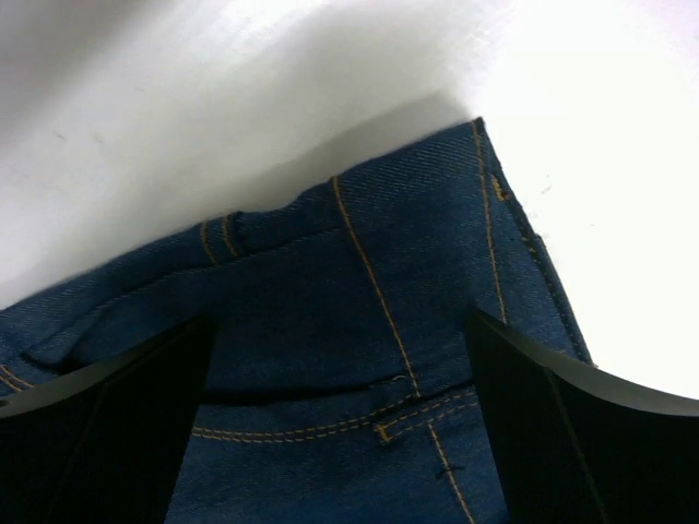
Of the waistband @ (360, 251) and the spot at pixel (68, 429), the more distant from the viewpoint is the waistband @ (360, 251).
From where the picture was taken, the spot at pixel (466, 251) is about 5.4 inches away.
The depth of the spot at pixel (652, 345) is 6.5 inches.
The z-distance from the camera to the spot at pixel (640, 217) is 5.4 inches.
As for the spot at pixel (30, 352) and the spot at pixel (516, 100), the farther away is the spot at pixel (30, 352).
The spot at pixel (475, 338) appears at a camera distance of 5.5 inches.
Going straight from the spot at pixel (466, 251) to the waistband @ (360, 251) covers 1.3 inches.
